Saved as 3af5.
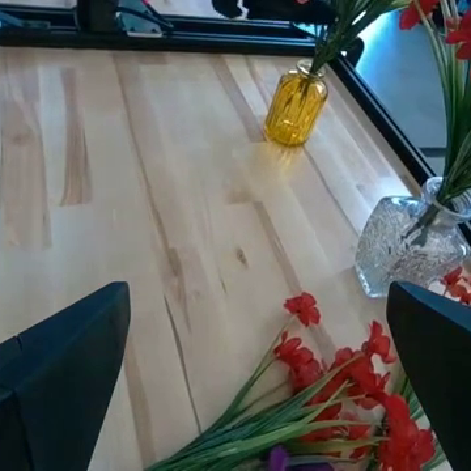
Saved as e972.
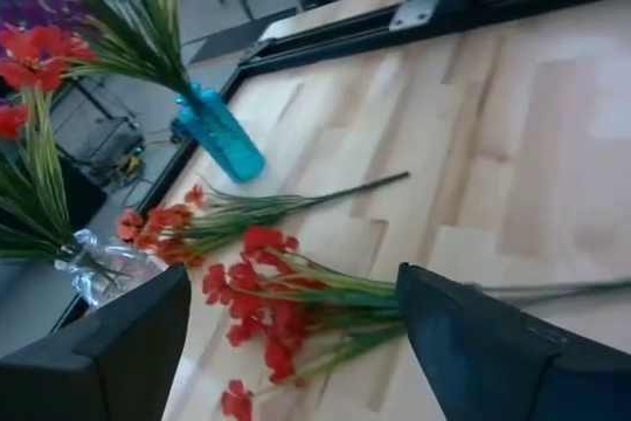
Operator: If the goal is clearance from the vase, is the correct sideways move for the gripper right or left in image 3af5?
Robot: left
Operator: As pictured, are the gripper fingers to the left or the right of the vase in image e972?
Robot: right
